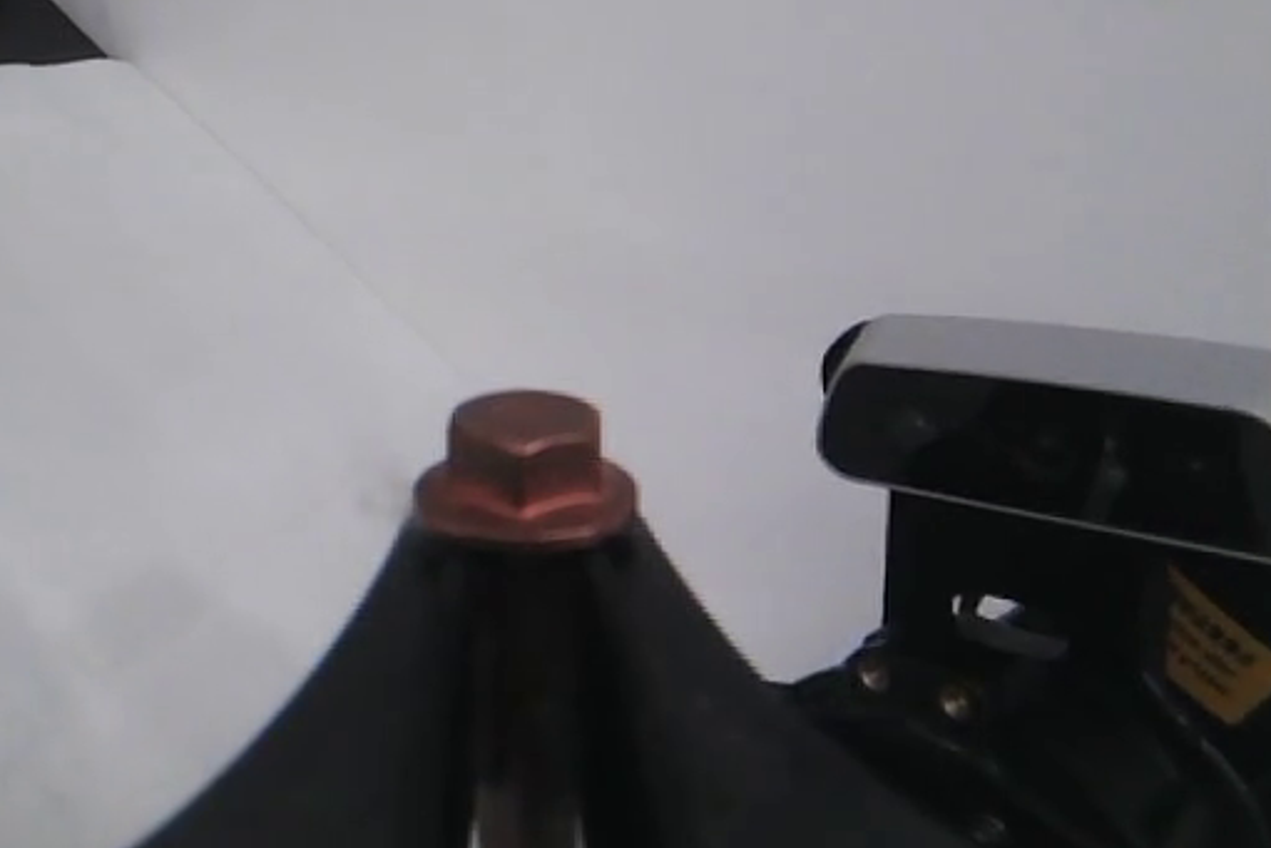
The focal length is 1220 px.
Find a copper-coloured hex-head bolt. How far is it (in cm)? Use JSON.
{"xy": [526, 476], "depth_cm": 10.5}
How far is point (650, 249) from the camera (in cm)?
60.3
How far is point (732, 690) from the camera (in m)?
0.084
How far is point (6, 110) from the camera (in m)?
0.600
